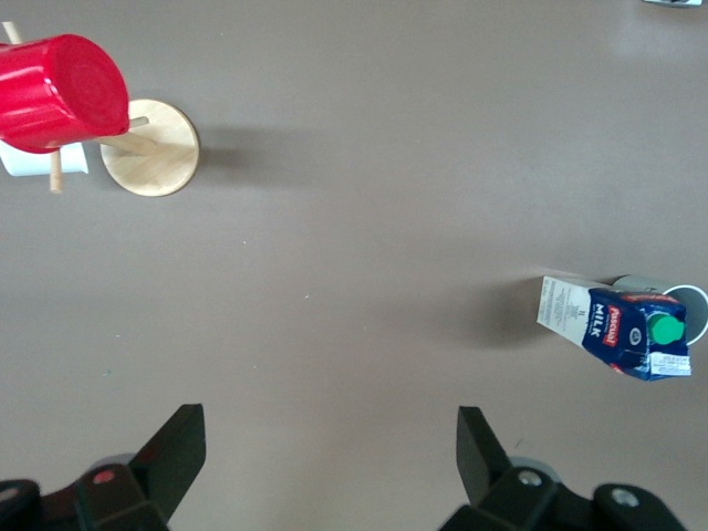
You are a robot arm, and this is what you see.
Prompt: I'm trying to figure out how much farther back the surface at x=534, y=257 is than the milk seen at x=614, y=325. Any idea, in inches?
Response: 5.6

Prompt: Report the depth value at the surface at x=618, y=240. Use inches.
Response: 24.4

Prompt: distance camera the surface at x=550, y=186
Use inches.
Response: 23.7

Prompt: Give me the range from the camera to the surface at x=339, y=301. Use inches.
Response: 24.1

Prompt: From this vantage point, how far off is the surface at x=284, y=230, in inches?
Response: 23.3

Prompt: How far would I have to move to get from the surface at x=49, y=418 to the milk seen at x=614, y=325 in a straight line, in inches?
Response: 30.0

